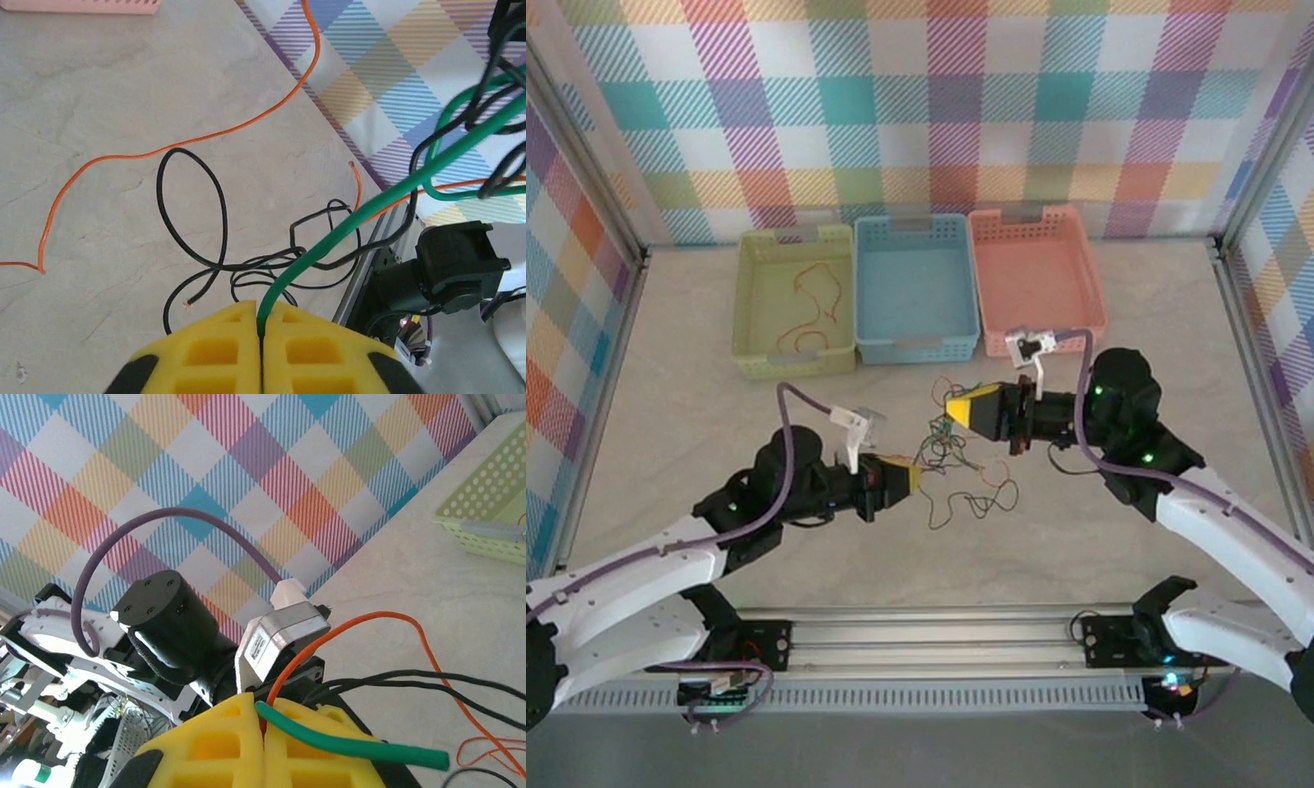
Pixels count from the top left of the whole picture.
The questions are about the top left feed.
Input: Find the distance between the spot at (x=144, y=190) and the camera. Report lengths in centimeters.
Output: 28.8 cm
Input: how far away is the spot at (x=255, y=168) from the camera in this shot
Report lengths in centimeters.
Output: 40.9 cm
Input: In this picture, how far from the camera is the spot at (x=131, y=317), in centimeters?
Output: 22.9 cm
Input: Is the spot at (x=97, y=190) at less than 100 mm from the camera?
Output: no
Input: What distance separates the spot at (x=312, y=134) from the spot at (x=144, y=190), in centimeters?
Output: 35.2 cm
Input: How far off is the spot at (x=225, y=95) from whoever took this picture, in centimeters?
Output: 44.6 cm
